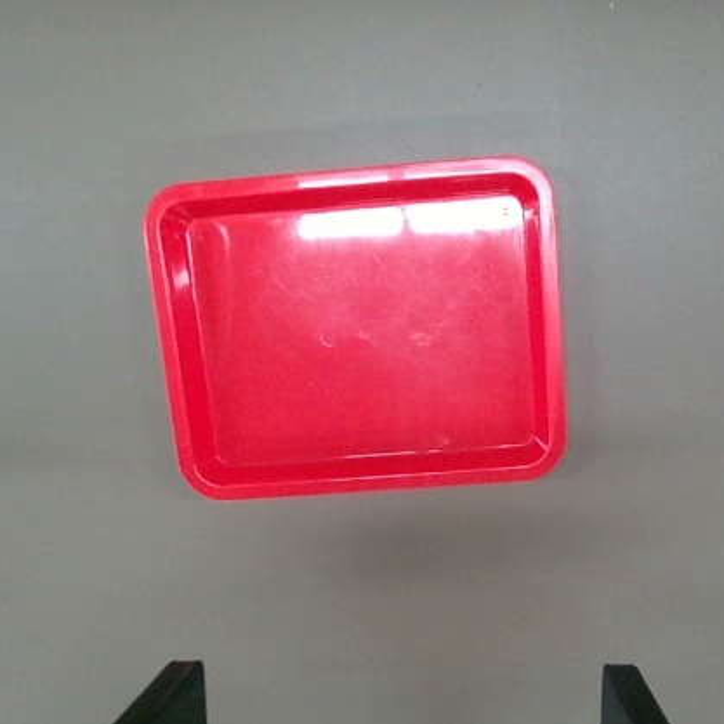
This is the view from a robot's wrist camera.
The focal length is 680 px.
What's the camera's distance to the red tray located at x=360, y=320, in mm?
575
Using the camera on the wrist, should the hand be nudged up or down to point right at the red tray?
up
left or right to line up w/ the red tray?
left
